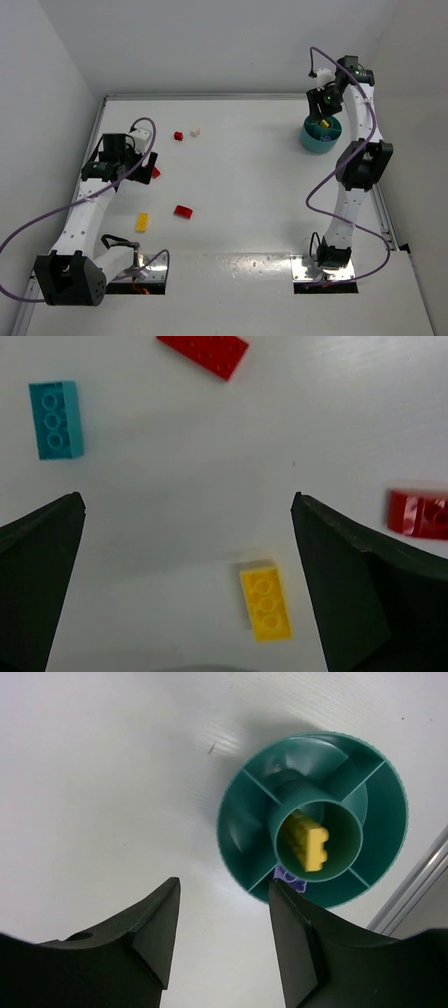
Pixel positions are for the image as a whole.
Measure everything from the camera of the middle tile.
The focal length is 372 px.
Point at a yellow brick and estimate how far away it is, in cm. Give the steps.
Location: (265, 600)
Edges: (256, 565), (275, 640)
Apparent size = √((275 − 256)² + (640 − 565)²) = 77 px
Actual size ≈ 6.3 cm
Depth = focal length × actual size / apparent size = 372 × 6.3 / 77 = 30.4 cm
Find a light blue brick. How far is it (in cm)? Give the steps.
Location: (56, 419)
Edges: (51, 382), (62, 459)
Apparent size = √((62 − 51)² + (459 − 382)²) = 78 px
Actual size ≈ 6.2 cm
Depth = focal length × actual size / apparent size = 372 × 6.2 / 78 = 29.6 cm
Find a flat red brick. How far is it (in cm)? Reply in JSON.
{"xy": [202, 340], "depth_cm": 27.0}
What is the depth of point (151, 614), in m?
0.338
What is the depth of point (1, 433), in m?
0.331
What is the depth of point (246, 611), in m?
0.321
